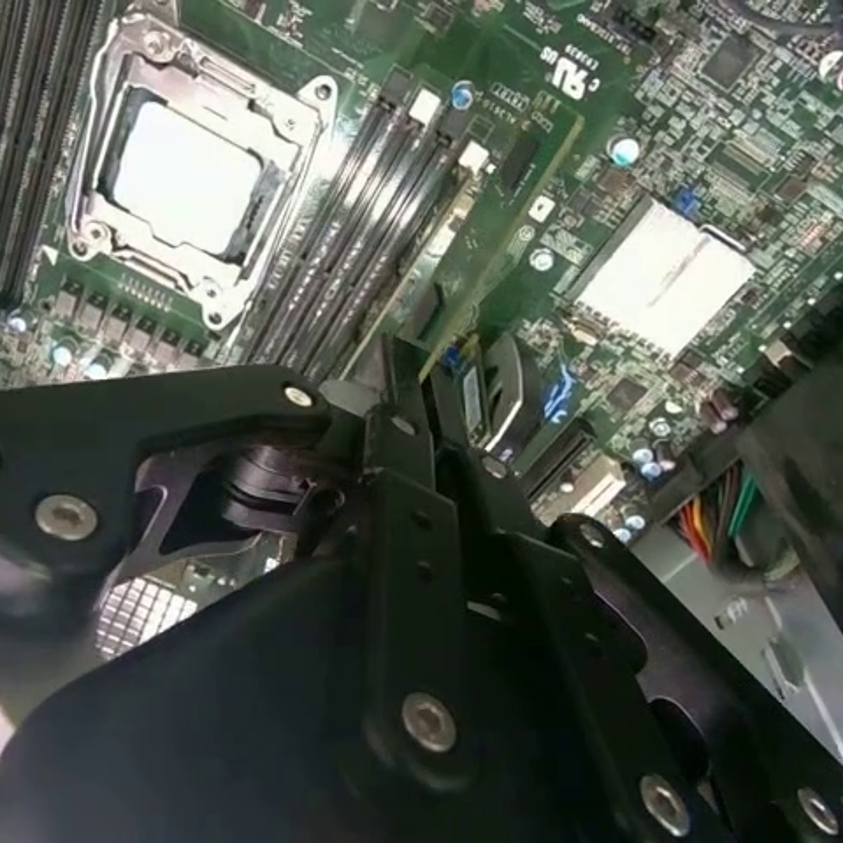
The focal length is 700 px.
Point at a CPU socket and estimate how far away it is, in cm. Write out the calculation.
Location: (190, 174)
Endpoints: (136, 270), (230, 61)
Span in pixels = sqrt((230 - 136)**2 + (270 - 61)**2) = 229 px
Physical span ~ 8.2 cm
Distance from the camera = focal length * physical span / span in pixels = 700 * 8.2 / 229 = 25.1 cm
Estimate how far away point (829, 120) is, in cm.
21.1
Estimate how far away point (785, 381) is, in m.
0.255
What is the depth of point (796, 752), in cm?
8.9
